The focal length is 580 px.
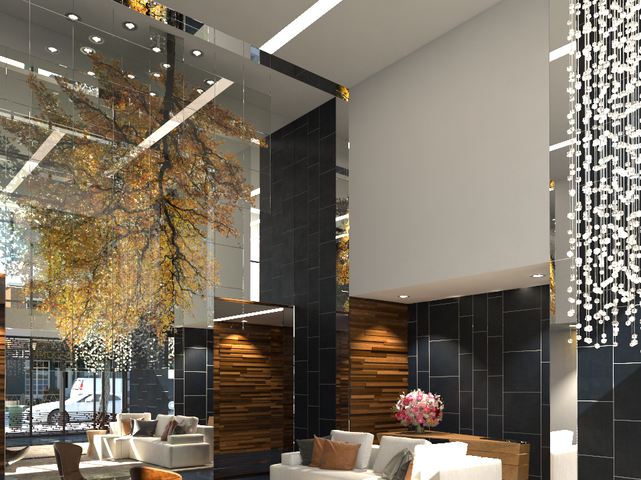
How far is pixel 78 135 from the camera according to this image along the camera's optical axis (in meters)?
7.08

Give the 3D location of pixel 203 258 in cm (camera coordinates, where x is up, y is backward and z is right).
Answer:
(-25, -777, -154)

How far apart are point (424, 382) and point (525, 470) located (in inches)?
98.8

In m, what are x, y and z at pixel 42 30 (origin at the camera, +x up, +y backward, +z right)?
(2.53, -8.06, -3.47)

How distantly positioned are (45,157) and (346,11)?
3.91m

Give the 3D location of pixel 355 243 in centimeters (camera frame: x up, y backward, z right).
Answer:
(-6, -880, 53)

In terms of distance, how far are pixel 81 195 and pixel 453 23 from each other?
496 cm

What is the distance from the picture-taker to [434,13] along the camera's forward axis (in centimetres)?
776

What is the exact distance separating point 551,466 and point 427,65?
5349mm

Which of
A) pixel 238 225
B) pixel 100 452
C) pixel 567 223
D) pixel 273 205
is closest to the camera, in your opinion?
pixel 567 223

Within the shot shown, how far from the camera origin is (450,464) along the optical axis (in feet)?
17.2

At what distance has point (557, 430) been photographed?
582 cm

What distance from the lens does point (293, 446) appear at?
9185mm

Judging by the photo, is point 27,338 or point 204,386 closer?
point 27,338

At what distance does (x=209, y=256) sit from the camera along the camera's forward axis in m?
7.84

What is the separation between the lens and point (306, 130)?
10.2 m

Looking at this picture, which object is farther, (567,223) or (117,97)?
(117,97)

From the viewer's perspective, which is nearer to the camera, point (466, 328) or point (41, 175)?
point (41, 175)

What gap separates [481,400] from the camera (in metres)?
8.06

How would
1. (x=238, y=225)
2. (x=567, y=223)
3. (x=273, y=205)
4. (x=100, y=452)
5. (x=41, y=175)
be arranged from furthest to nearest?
(x=273, y=205), (x=238, y=225), (x=100, y=452), (x=41, y=175), (x=567, y=223)

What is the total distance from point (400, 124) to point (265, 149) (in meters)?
1.93

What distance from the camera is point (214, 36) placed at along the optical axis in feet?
27.0

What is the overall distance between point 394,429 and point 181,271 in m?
4.12
